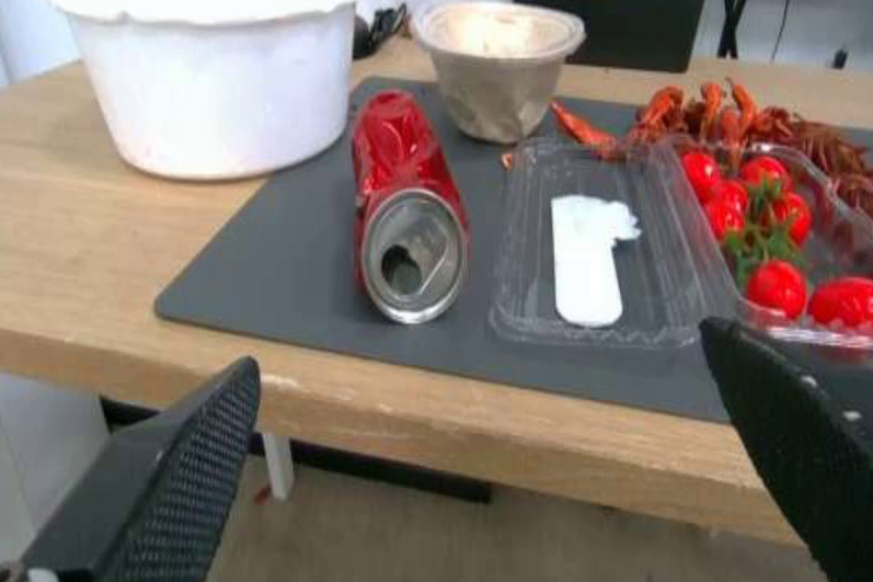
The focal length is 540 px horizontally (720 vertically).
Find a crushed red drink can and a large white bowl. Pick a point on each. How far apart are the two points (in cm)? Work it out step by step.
Crushed red drink can: pixel (412, 228), depth ≈ 26.3 cm
Large white bowl: pixel (219, 71), depth ≈ 35.3 cm
Offset in the image plane ≈ 15.8 cm
Depth offset = 35.3 − 26.3 = 9.0 cm
Distance = √(offset in the image plane² + depth offset²) = √(15.8² + 9.0²) = 18.2 cm
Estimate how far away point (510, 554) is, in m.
1.085
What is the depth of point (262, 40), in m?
0.353
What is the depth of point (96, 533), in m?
0.071
